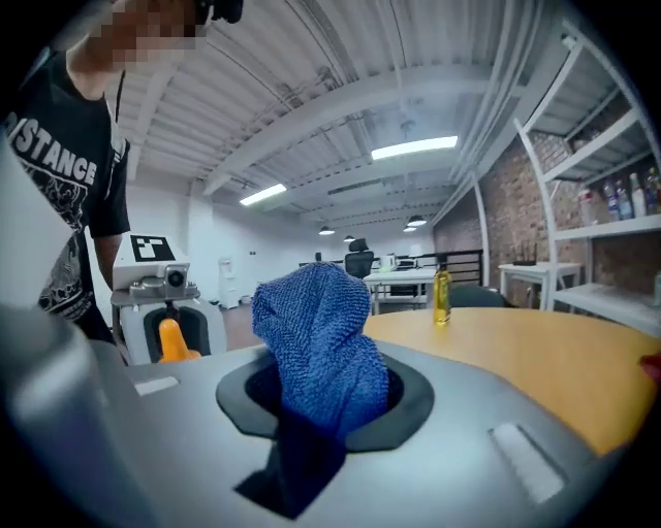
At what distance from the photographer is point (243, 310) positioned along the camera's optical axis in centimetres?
319.0

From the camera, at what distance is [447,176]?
2928 mm

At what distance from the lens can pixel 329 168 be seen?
312.9cm

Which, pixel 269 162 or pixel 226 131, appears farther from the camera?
pixel 269 162

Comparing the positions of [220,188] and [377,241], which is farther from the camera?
[377,241]

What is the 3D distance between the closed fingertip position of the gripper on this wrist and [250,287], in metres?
4.641

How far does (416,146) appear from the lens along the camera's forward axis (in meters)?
1.622

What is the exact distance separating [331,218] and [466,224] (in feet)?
13.323

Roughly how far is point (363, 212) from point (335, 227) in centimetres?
108.4

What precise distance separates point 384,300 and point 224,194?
184.04 inches

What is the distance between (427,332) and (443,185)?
4592 millimetres

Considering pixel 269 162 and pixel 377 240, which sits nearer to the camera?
pixel 269 162

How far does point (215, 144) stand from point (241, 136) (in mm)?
510

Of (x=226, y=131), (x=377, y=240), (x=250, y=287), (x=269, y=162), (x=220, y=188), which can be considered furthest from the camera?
(x=377, y=240)

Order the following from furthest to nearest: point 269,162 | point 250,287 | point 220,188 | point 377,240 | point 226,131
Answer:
1. point 377,240
2. point 250,287
3. point 220,188
4. point 269,162
5. point 226,131

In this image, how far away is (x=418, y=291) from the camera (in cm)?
289.4

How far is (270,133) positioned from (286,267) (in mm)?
4201

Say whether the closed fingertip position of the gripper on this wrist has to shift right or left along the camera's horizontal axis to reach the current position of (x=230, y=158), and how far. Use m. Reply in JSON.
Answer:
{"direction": "left", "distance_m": 1.716}

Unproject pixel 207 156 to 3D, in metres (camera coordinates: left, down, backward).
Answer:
(2.219, -1.901, -2.072)

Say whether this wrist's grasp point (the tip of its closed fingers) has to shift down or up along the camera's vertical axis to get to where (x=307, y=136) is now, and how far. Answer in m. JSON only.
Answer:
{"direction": "up", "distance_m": 2.047}

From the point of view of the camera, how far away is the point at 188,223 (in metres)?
2.562

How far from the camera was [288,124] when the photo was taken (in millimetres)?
1581

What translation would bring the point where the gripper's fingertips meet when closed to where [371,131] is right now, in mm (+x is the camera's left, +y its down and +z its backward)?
(-677, -2145, -1942)

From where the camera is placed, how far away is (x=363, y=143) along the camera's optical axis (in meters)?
2.357

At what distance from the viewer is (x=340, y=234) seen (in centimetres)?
545.6

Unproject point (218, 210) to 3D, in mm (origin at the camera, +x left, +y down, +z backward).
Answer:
(2747, -1239, -3289)

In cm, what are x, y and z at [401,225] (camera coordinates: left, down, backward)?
(-227.2, -113.5, -464.8)
